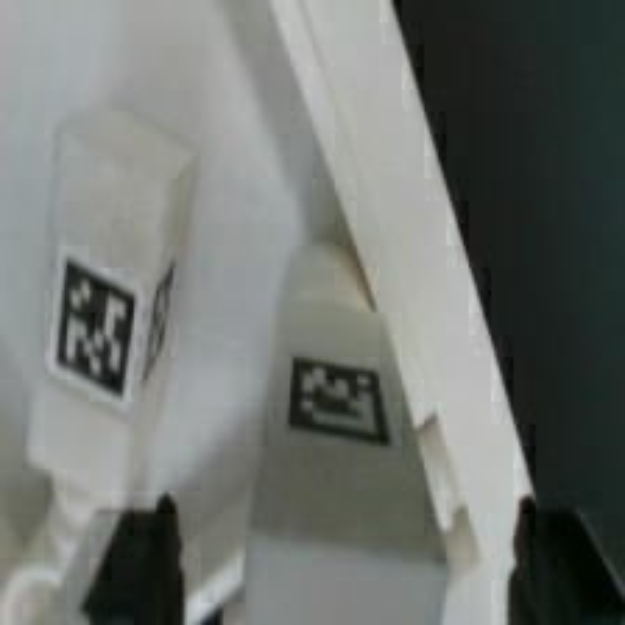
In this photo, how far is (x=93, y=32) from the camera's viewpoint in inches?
5.66

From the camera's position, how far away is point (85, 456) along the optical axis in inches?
5.55

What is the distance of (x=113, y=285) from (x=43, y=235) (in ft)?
0.152

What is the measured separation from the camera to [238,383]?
167mm

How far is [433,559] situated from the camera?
0.238ft

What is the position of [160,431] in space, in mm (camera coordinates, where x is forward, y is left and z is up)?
(171, 61, -27)

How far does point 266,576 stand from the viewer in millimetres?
71

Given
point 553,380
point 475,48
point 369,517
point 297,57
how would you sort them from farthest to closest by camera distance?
point 553,380 > point 475,48 > point 297,57 > point 369,517

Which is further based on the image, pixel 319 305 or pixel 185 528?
pixel 185 528

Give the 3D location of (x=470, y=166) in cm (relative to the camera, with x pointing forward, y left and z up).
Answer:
(15.3, -5.3, 2.8)

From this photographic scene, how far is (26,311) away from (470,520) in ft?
0.539

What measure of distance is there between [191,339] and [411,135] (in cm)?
9.1

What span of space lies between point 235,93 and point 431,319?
2.99 inches

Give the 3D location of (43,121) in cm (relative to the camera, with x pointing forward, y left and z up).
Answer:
(15.0, 9.3, 3.5)

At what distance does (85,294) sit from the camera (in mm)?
132

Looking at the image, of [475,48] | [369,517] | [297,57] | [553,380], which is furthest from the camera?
[553,380]

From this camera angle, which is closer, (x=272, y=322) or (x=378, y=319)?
(x=378, y=319)

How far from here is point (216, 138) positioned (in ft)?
0.492

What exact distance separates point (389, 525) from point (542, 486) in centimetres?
13.1

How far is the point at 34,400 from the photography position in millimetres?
138

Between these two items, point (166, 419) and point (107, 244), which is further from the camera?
point (166, 419)

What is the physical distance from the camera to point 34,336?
16.4 centimetres
